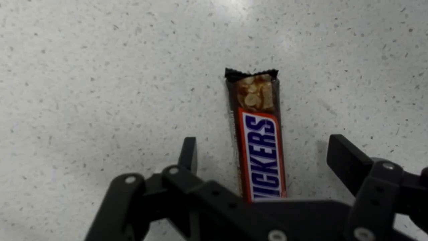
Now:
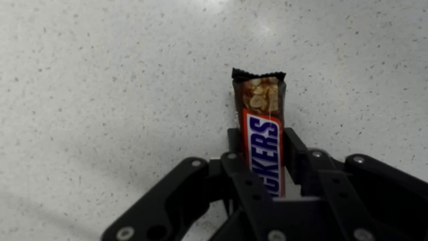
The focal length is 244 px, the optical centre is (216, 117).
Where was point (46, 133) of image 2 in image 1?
[21, 76]
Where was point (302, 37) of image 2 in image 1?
[347, 23]
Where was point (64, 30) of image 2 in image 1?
out of view
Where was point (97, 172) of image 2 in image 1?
[72, 136]
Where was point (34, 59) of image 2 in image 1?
out of view
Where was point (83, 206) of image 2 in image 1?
[47, 173]
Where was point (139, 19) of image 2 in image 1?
out of view
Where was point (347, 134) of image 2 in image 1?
[377, 149]
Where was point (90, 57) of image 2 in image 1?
out of view
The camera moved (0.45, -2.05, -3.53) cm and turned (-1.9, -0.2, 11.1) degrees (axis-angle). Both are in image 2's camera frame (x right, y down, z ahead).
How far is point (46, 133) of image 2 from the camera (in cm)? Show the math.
In image 1: (21, 76)
Lens distortion: small
Without the rotation = (21, 76) rotated by (1.9, 0.2, -11.1) degrees = (17, 106)
Disparity in x = 17 − 46 = -29 px
Pixels from centre = 17 − 216 = -199 px
Depth = (focal length × move right − pixels from centre × move ahead) / disparity = (244 × 0.45 − (-199) × (-3.53)) / (-29) = (109.8 − 702.47) / (-29) = -592.67 / (-29) = 20.4 cm
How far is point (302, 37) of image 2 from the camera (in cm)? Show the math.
In image 1: (347, 23)
Lens distortion: small
Without the rotation = (347, 23) rotated by (1.9, 0.2, -11.1) degrees = (328, -11)
Disparity in y = -11 − 37 = -48 px
Pixels from centre = -11 − 117 = -128 px
Depth = (focal length × move down − pixels from centre × move ahead) / disparity = (244 × (-2.05) − (-128) × (-3.53)) / (-48) = (-500.2 − 451.84) / (-48) = -952.04 / (-48) = 19.8 cm
